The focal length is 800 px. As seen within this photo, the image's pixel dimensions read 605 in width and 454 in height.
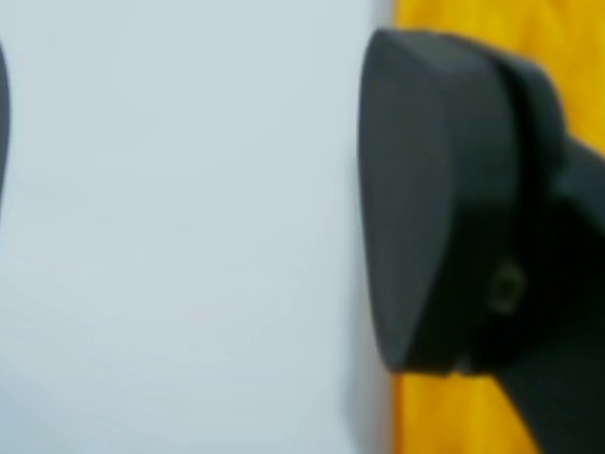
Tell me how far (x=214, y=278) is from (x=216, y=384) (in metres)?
0.027

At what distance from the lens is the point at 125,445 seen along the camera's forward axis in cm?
21.3

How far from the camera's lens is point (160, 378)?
0.692ft

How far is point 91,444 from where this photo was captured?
214 mm

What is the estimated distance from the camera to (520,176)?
82 mm

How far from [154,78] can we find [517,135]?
138mm

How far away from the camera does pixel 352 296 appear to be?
206 mm

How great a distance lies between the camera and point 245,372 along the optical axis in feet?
0.688

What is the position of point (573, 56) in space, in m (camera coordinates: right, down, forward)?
(0.065, -0.042, 0.198)

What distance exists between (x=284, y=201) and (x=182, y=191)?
2.7 centimetres

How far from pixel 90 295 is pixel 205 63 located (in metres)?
0.068

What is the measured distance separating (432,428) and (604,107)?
87 millimetres

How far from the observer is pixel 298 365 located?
209 millimetres

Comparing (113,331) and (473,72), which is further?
(113,331)

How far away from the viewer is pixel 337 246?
20.5 centimetres

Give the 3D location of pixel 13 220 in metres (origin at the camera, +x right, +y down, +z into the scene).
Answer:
(-0.078, -0.002, 0.209)

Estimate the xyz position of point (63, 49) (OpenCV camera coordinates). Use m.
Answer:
(-0.064, -0.048, 0.204)

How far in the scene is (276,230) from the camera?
8.09 inches
